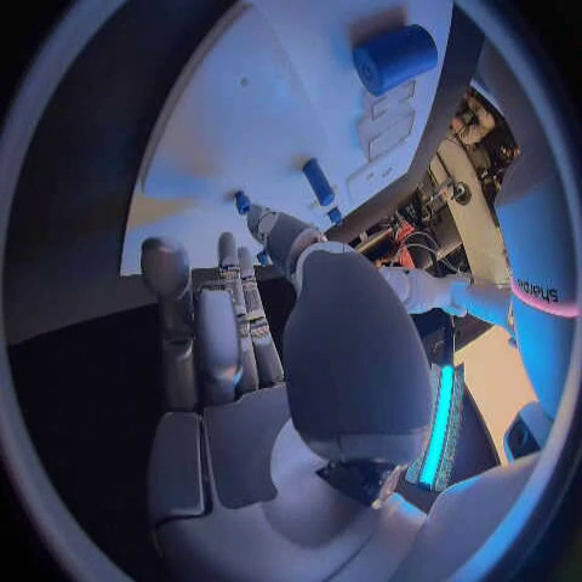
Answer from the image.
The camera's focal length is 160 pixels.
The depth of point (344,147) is 15 centimeters.
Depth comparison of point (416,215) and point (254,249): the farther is point (416,215).
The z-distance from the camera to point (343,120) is 12 centimeters.
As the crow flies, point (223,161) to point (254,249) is 17 centimeters.
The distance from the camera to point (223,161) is 10 centimeters.
